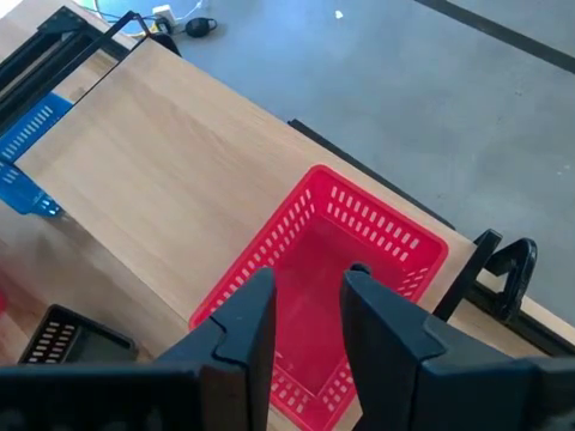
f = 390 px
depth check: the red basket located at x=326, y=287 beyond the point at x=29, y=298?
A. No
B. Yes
A
